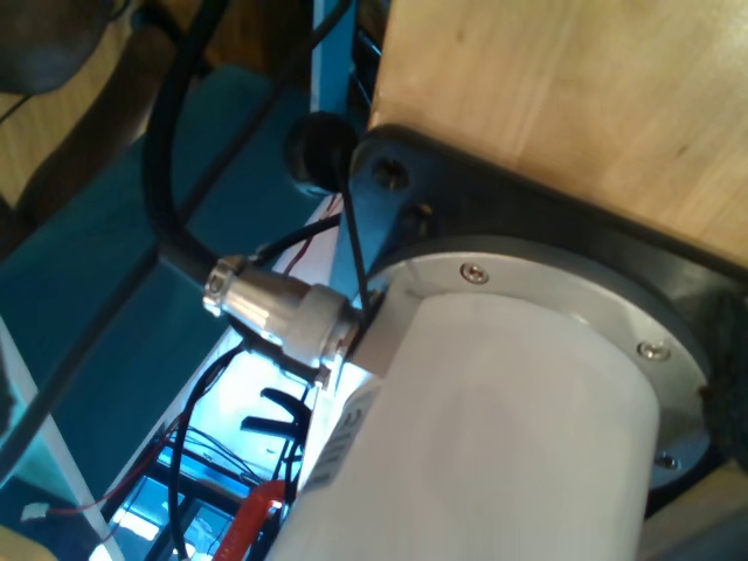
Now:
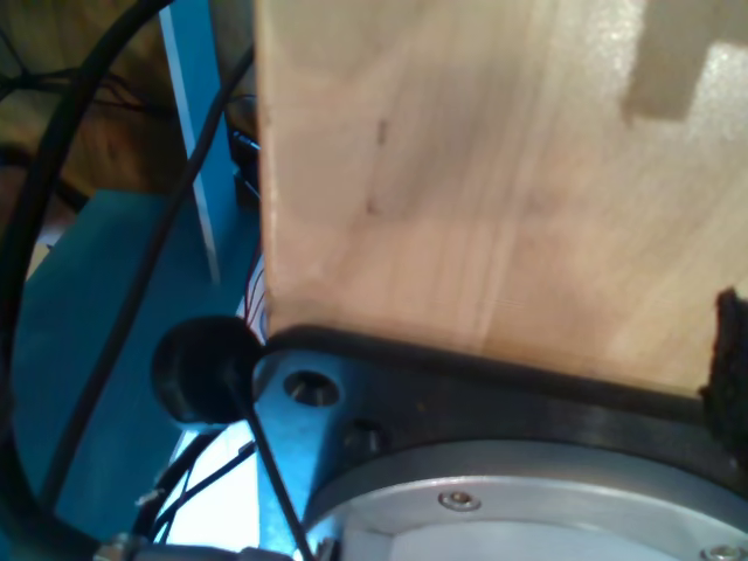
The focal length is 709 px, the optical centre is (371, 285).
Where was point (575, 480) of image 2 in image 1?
[557, 270]
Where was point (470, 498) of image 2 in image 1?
[482, 273]
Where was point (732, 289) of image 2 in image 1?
[693, 142]
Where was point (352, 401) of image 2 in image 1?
[416, 189]
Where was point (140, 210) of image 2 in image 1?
[258, 88]
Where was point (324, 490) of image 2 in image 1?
[384, 259]
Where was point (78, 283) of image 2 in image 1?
[190, 143]
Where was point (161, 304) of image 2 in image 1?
[259, 179]
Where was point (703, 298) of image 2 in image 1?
[671, 147]
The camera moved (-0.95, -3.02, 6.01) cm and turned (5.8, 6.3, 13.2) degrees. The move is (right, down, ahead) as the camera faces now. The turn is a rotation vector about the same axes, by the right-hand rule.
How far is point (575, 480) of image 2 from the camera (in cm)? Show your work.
In image 1: (557, 270)
Lens distortion: small
Corrected for the turn = (557, 270) rotated by (-5.8, -6.3, -13.2) degrees = (476, 308)
Parallax in y = 308 − 480 = -172 px
Pixels from centre = 308 − 285 = 23 px
Depth = (focal length × move down − pixels from centre × move ahead) / parallax = (709 × (-3.02) − 23 × 6.01) / (-172) = (-2141.18 − 138.23) / (-172) = -2279.41 / (-172) = 13.3 cm
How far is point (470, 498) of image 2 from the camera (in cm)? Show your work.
In image 1: (482, 273)
Lens distortion: small
Corrected for the turn = (482, 273) rotated by (-5.8, -6.3, -13.2) degrees = (407, 328)
Parallax in y = 328 − 498 = -170 px
Pixels from centre = 328 − 285 = 43 px
Depth = (focal length × move down − pixels from centre × move ahead) / parallax = (709 × (-3.02) − 43 × 6.01) / (-170) = (-2141.18 − 258.43) / (-170) = -2399.61 / (-170) = 14.1 cm
